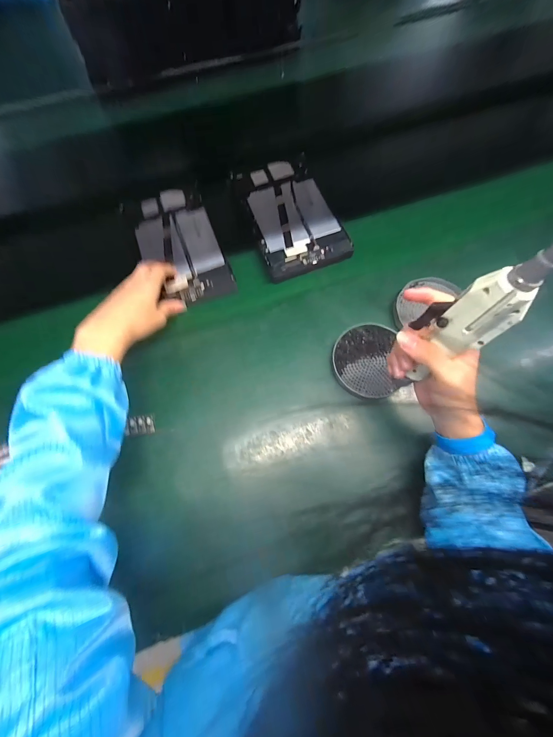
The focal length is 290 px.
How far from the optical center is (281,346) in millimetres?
511

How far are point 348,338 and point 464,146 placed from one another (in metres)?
0.954

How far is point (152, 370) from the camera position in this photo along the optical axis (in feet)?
1.458

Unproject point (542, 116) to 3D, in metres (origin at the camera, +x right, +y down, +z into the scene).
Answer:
(0.818, -0.774, 0.891)

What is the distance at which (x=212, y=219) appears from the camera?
0.526 m

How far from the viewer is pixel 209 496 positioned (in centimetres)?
42.4

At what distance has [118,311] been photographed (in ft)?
1.228

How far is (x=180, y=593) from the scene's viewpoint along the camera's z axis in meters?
0.365

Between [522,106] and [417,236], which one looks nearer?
[417,236]

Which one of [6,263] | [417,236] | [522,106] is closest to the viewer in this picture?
[417,236]

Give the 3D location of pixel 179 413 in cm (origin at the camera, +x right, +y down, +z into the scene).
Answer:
(-14.8, 6.9, 44.3)

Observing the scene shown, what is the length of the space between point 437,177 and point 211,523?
1258mm

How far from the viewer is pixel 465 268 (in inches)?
17.51

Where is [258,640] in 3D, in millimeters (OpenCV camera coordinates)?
(-16, 249, 265)

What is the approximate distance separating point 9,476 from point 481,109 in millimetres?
1659

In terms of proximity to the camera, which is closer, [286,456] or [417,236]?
[286,456]

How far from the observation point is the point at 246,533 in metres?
0.421

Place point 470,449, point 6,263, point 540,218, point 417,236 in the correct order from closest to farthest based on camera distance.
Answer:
1. point 470,449
2. point 540,218
3. point 417,236
4. point 6,263

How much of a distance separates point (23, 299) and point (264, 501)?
0.697 metres

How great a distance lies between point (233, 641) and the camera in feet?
0.884

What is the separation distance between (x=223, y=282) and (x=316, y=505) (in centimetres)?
38.7

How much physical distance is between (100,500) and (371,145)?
1553 mm

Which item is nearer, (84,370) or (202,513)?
(84,370)
